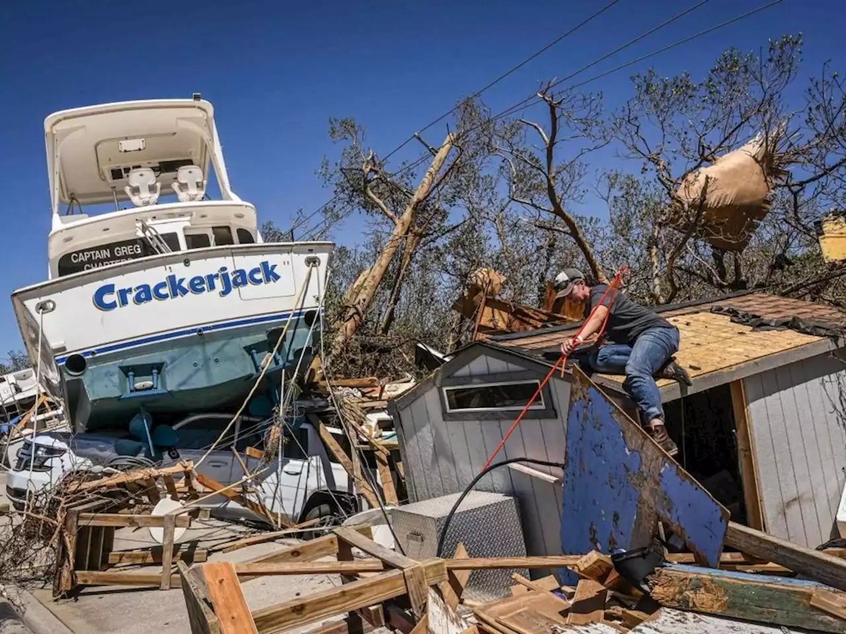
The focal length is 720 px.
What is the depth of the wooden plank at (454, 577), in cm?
418.4
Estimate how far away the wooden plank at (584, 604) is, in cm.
428.5
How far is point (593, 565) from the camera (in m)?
4.30
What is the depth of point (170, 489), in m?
8.92
